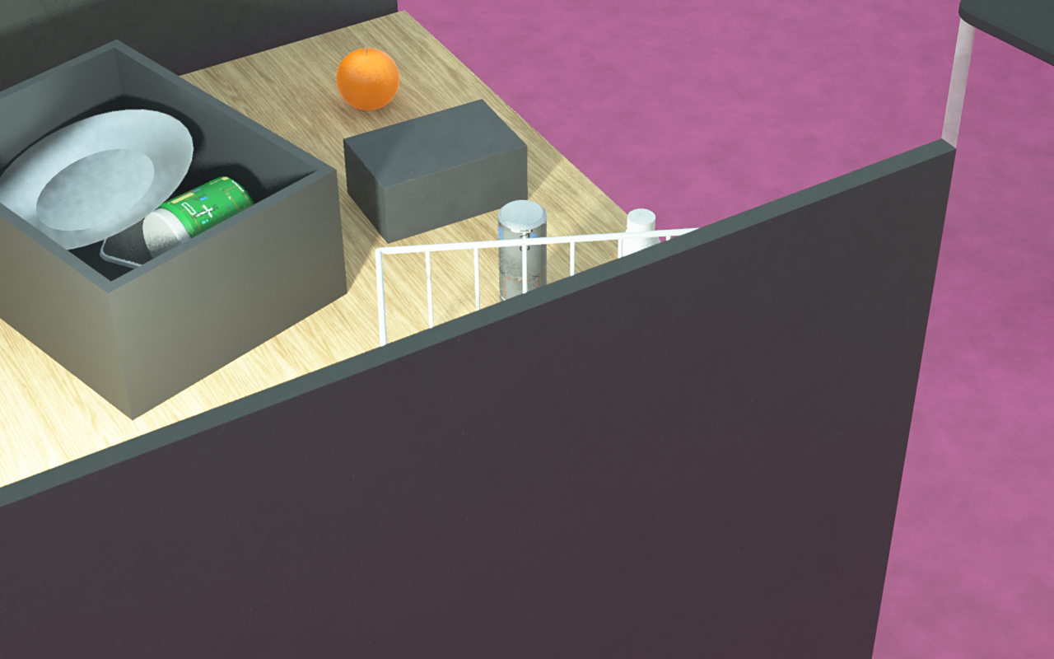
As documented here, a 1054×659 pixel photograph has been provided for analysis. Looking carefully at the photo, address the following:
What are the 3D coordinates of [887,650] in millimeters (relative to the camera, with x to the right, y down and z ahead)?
(515, 459, 2643)

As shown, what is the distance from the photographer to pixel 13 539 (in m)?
1.329

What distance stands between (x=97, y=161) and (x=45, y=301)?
0.240 meters

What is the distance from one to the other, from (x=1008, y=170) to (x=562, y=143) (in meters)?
0.867

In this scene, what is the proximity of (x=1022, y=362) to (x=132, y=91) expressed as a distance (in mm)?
1637

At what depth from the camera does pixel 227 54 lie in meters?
2.549

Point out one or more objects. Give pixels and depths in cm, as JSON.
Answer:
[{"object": "plate", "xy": [98, 175], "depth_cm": 211.0}]

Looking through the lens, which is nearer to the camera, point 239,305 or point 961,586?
point 239,305

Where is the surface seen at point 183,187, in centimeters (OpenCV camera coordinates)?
(-41.7, -17.2, 224.0)

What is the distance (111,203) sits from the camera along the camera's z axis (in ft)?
6.767

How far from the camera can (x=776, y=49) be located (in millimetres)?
3934

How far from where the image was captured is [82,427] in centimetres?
193.2

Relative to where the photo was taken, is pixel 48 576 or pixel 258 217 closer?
pixel 48 576

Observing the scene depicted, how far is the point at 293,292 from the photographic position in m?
2.035

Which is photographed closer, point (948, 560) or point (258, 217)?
point (258, 217)

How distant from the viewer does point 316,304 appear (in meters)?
2.072

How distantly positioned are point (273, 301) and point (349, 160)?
264mm

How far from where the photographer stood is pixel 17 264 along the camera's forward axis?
1.963m
